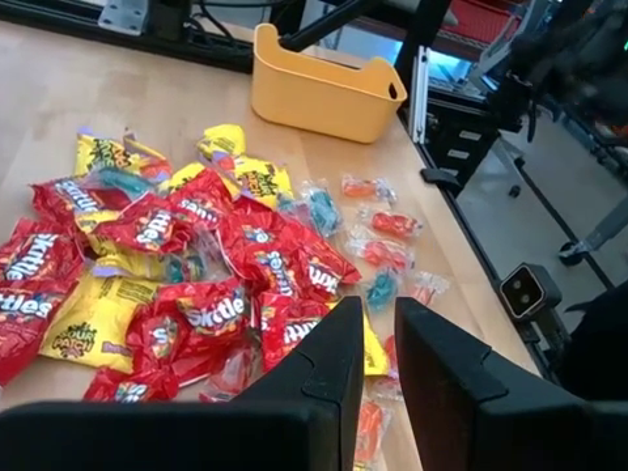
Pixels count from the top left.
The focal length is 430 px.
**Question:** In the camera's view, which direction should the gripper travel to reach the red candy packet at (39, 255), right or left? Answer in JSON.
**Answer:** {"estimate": "left"}

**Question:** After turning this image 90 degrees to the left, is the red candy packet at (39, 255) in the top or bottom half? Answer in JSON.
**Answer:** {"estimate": "bottom"}

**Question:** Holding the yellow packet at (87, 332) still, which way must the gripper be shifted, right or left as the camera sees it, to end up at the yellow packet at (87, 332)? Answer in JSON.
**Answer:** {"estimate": "left"}

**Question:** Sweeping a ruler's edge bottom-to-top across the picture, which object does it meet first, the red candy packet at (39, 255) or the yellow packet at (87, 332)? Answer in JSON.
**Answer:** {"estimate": "the yellow packet"}

